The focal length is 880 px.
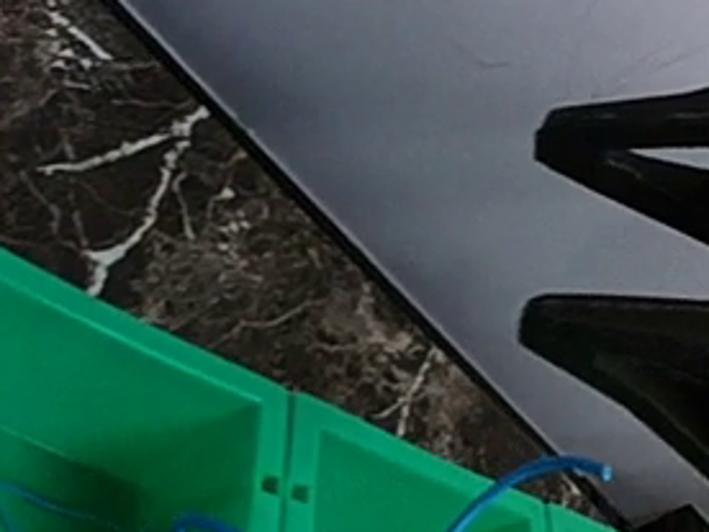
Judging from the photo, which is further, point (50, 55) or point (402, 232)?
point (402, 232)

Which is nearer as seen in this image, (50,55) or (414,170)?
(50,55)

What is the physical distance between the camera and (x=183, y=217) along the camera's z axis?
15.60 inches

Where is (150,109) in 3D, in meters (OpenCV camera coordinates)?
(-0.100, -0.076, 0.419)

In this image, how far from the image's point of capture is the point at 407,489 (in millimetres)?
299

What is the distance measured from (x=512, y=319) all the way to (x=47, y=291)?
0.36m

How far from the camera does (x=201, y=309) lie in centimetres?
37.5

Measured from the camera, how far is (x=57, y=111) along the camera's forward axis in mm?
376

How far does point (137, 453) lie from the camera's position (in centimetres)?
28.6

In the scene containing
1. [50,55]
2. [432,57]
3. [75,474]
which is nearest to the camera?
[75,474]

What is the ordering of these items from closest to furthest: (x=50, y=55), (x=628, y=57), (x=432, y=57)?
(x=50, y=55) < (x=628, y=57) < (x=432, y=57)

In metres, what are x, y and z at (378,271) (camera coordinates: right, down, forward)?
(0.015, 0.003, 0.554)

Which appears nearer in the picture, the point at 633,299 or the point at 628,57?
the point at 633,299

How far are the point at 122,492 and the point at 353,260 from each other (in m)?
0.21

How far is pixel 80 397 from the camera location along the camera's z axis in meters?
0.26

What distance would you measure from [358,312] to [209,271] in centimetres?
8.8

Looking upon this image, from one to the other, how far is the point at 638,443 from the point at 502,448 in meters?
0.15

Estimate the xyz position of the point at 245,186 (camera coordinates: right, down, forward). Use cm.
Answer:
(-5.4, -4.0, 43.7)

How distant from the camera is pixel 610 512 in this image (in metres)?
0.57

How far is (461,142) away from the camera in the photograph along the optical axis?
496 millimetres

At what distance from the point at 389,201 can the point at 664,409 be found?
352mm

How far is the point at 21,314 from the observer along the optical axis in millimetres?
232

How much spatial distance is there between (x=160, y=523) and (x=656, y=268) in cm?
32.9
